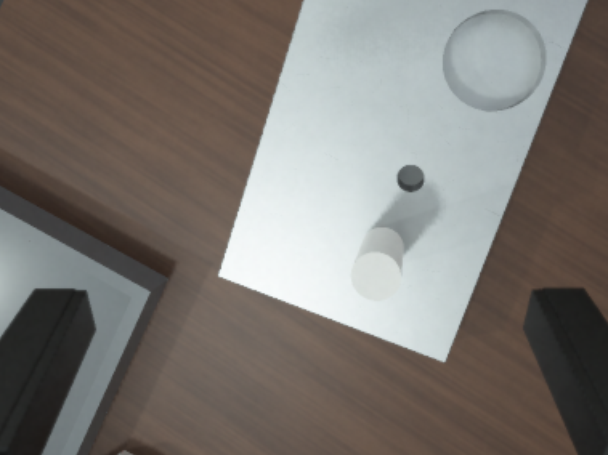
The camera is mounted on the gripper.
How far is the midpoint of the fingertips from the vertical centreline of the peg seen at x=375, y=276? roughly 1.8cm
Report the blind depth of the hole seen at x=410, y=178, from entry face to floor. roughly 1.7cm
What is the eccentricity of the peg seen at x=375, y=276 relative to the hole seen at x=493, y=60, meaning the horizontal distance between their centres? roughly 8.1cm
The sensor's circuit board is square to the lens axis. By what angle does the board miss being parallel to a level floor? roughly 16°
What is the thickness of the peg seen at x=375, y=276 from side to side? roughly 1.6cm
